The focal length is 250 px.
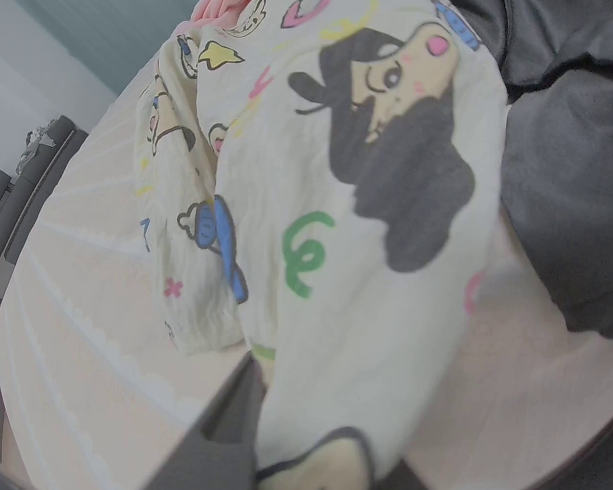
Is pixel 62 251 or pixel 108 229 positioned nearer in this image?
pixel 108 229

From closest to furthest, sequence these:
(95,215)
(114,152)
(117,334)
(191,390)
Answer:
(191,390)
(117,334)
(95,215)
(114,152)

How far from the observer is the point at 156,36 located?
43.79 inches

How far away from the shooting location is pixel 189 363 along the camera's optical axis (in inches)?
4.06

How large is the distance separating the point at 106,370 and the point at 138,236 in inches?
3.85

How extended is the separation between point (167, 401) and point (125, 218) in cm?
16.0

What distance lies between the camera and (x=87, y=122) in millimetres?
1417

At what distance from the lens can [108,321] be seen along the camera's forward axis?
138 millimetres

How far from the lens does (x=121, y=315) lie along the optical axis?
135 millimetres

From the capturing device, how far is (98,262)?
175mm

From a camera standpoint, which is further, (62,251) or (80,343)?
(62,251)

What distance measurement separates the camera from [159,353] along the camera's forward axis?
4.37 inches

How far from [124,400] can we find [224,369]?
0.247 feet

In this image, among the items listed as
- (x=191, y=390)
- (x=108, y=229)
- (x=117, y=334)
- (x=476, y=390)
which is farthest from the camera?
(x=108, y=229)

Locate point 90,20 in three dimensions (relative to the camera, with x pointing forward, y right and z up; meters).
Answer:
(0.891, -1.448, 1.524)

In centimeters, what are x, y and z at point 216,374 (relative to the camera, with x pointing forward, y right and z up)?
(9.6, -3.7, -5.6)

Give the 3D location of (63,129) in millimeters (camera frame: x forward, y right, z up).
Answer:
(1252, -1866, 857)

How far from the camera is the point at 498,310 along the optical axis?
6.8cm

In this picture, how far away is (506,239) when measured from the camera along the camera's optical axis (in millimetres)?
75

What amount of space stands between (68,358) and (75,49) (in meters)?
2.435

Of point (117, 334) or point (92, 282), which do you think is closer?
point (117, 334)

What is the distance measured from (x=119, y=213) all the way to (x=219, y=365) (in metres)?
0.185

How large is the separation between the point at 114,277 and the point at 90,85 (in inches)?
94.42
